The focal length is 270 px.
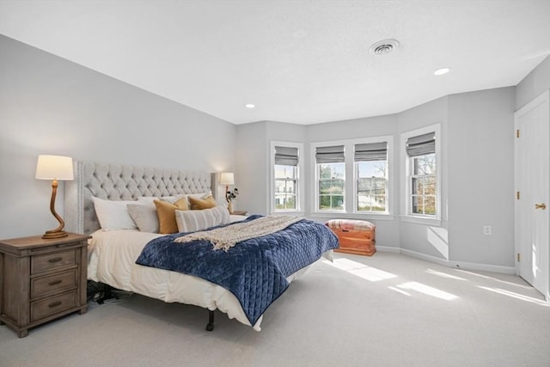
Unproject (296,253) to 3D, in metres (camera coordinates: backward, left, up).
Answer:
(-2.61, -0.22, -0.69)

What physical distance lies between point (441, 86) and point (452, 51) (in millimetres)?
1111

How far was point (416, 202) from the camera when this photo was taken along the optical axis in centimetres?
482

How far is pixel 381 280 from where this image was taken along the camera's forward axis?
3477 mm

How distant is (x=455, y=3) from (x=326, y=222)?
164 inches

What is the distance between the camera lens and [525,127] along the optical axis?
3.47 m

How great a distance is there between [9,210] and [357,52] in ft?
12.3

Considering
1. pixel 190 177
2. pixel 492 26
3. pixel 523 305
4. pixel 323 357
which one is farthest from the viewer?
pixel 190 177

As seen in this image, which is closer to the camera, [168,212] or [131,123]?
[168,212]

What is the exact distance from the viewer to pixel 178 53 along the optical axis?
2.77 m

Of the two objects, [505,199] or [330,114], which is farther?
[330,114]

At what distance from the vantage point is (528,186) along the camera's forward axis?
3416mm

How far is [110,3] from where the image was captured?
2010 mm

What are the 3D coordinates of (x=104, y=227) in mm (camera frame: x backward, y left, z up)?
(-2938, 1889, -485)

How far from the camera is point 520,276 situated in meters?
3.61

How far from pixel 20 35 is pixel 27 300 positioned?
237 centimetres

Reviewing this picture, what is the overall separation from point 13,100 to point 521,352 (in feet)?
15.7

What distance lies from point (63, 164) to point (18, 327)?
140 centimetres

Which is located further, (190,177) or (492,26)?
(190,177)

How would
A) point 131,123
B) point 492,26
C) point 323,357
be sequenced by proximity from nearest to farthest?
point 323,357
point 492,26
point 131,123

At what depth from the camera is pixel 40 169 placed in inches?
96.0

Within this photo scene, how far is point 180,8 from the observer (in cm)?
206

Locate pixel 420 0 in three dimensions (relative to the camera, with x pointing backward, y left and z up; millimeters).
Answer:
(-1991, -1093, 1374)
